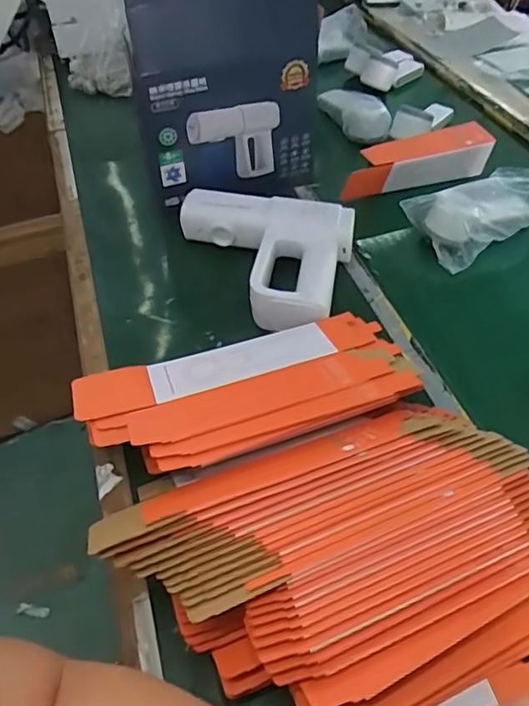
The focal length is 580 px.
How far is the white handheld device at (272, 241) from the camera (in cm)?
67.6
